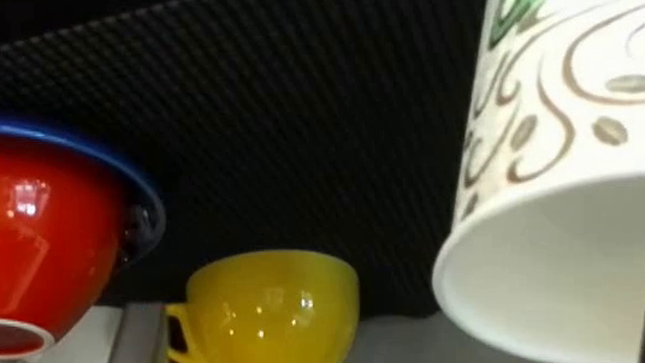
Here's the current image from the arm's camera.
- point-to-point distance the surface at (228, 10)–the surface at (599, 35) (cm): 12.2
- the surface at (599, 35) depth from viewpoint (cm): 18.2
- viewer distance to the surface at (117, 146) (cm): 32.9
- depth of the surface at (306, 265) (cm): 43.3
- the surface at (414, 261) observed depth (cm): 45.0
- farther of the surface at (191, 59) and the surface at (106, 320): surface at (106, 320)
